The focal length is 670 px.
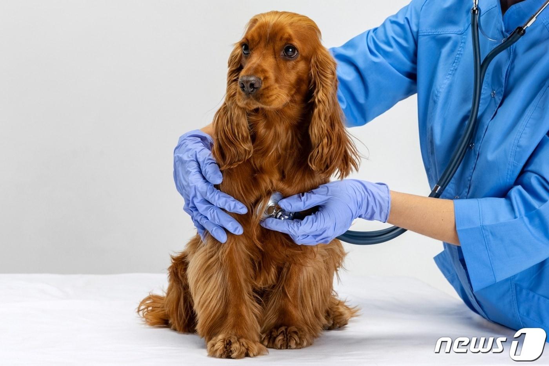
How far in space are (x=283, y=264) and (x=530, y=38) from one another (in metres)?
1.35

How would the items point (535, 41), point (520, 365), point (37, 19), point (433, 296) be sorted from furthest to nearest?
point (37, 19), point (433, 296), point (535, 41), point (520, 365)

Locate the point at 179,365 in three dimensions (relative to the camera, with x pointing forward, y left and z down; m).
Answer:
(2.16, 0.31, 0.59)

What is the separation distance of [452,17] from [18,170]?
124 inches

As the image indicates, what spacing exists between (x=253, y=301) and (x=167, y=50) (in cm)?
257

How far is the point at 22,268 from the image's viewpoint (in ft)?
15.7

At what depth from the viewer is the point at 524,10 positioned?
8.91ft

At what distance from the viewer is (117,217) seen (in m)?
4.75

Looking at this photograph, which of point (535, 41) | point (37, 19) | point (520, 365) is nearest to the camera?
point (520, 365)

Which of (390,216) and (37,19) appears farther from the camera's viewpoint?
(37,19)

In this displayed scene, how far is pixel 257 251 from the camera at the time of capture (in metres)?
2.49

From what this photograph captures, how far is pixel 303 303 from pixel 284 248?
252 mm

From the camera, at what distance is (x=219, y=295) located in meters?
2.46

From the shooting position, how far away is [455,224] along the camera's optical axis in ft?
8.25

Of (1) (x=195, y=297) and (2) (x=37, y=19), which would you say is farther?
(2) (x=37, y=19)

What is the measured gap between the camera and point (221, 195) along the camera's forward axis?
2414 millimetres

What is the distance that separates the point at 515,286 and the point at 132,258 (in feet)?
9.63

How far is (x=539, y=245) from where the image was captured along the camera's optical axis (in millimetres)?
2465

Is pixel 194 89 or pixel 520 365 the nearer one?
pixel 520 365

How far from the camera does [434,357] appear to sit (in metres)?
2.33

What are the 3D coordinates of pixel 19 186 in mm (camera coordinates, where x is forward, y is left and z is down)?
(4695, 1798, 26)

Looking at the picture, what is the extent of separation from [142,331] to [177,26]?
2516mm

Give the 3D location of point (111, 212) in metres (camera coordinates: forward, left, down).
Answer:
(4.75, 1.16, 0.21)
